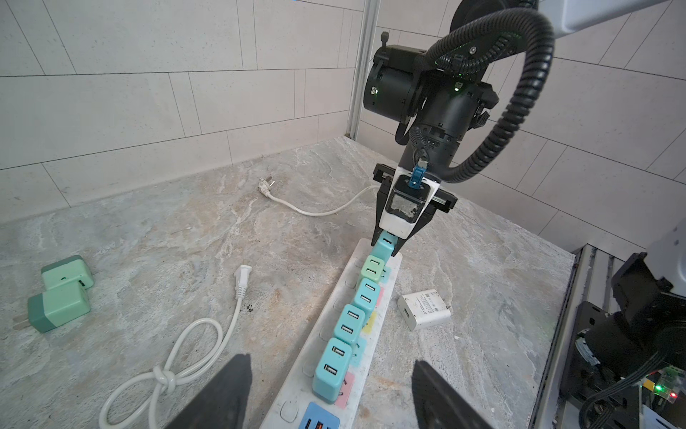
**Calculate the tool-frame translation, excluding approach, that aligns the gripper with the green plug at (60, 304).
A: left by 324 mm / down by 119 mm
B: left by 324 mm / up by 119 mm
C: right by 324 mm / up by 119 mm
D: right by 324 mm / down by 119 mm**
A

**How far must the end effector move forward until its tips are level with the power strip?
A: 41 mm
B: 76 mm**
B

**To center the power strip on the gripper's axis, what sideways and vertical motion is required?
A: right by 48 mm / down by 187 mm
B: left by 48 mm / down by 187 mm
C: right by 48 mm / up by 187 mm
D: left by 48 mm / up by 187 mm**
B

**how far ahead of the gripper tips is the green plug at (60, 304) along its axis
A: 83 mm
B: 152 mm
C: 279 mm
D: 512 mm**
B

